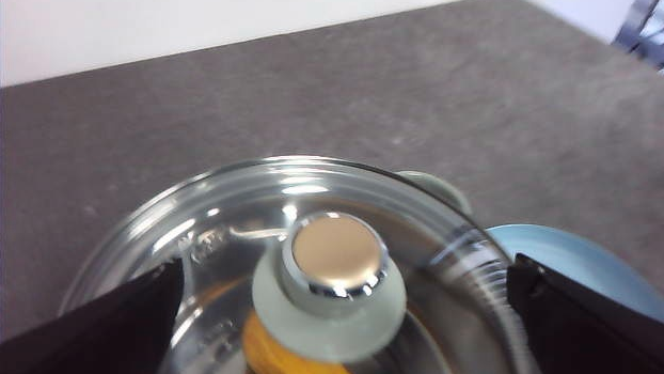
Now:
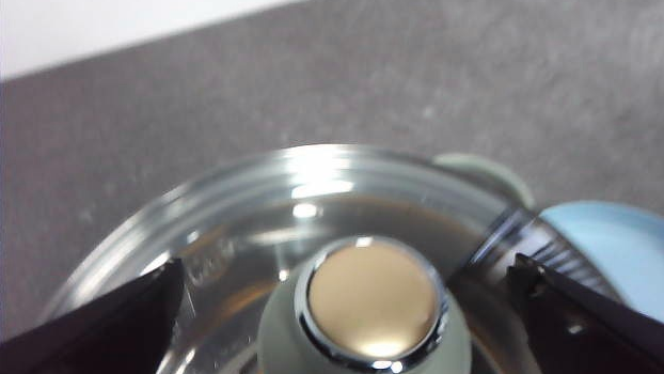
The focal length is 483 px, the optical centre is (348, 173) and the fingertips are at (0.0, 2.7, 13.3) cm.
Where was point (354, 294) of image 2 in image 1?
[326, 248]
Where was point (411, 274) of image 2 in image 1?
[366, 237]
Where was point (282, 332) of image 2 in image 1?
[271, 284]
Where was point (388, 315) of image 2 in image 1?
[349, 262]
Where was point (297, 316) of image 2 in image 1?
[285, 264]
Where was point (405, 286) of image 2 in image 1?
[361, 245]
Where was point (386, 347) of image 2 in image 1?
[347, 282]
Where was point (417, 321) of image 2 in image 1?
[368, 266]
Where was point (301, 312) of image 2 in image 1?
[288, 259]
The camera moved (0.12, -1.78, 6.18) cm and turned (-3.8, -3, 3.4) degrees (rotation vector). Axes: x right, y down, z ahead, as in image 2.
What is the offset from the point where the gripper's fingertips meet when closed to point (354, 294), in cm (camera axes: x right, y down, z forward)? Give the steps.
Same point in image 1: (326, 248)
Lens distortion: small
With the camera's turn undone = (326, 248) rotated by (3.8, 3, -3.4) degrees = (355, 216)
Disparity in y = 216 - 294 = -78 px
Pixels from centre = 216 - 173 = 43 px
Depth = (focal length * move down - pixels from centre * move ahead) / disparity = (483 * (-1.78) - 43 * 6.18) / (-78) = (-859.74 - 265.74) / (-78) = -1125.48 / (-78) = 14.4 cm
Right of the camera = (x - centre x) * depth / focal length = (354 - 348) * 14.4 / 483 = 0.2 cm
Down from the camera = (y - centre y) * depth / focal length = (294 - 173) * 14.4 / 483 = 3.6 cm
Offset = (right, down, depth) - fingertips = (0.2, 3.6, 14.4) - (0.0, 2.7, 13.3) = (0.2, 0.9, 1.1) cm
If I closed now, would that point be between the fingertips? maybe
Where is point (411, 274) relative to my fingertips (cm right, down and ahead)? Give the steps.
Same point in image 1: (366, 237)
Lens distortion: small
With the camera's turn undone = (366, 237) rotated by (3.8, 3, -3.4) degrees = (394, 203)
Disparity in y = 203 - 274 = -71 px
Pixels from centre = 203 - 173 = 30 px
Depth = (focal length * move down - pixels from centre * move ahead) / disparity = (483 * (-1.78) - 30 * 6.18) / (-71) = (-859.74 - 185.4) / (-71) = -1045.14 / (-71) = 14.7 cm
Right of the camera = (x - centre x) * depth / focal length = (411 - 348) * 14.7 / 483 = 1.9 cm
Down from the camera = (y - centre y) * depth / focal length = (274 - 173) * 14.7 / 483 = 3.1 cm
Offset = (right, down, depth) - fingertips = (1.9, 3.1, 14.7) - (0.0, 2.7, 13.3) = (1.9, 0.4, 1.4) cm
If I closed now, would that point be between the fingertips? maybe
